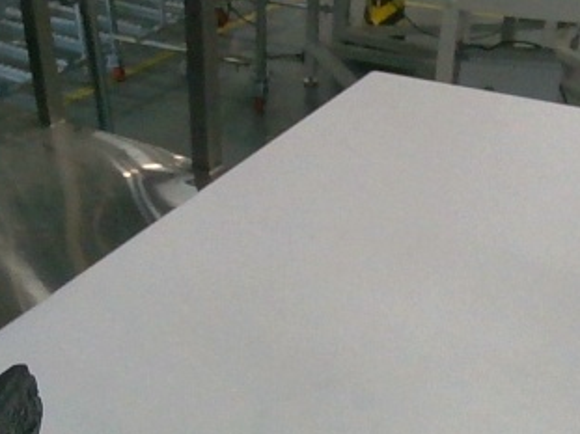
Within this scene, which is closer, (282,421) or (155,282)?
(282,421)

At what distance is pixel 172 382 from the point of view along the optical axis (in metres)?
0.482

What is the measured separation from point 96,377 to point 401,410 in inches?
7.66

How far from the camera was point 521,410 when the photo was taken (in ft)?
1.491

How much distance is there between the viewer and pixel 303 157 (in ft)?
2.552

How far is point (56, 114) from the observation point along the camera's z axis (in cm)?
145.9

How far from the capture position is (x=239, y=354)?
507 millimetres

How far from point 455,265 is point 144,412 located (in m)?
0.274

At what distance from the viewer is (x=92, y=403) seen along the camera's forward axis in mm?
462

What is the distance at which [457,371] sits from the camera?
487 mm

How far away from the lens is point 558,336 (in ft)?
1.704

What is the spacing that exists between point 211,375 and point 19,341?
0.136 metres

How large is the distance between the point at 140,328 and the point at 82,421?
3.64 inches

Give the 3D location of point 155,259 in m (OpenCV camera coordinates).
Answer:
(-0.108, 0.035, 0.608)

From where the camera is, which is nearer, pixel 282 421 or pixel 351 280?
pixel 282 421

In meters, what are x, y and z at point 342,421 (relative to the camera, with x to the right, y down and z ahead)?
(0.031, 0.123, 0.450)

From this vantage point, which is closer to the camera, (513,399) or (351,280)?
(513,399)

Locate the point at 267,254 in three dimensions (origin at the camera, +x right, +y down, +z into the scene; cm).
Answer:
(-1.8, 3.1, 61.6)

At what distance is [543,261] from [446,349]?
0.147 metres

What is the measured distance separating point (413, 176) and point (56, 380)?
1.310 feet

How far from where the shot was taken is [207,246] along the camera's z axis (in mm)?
627
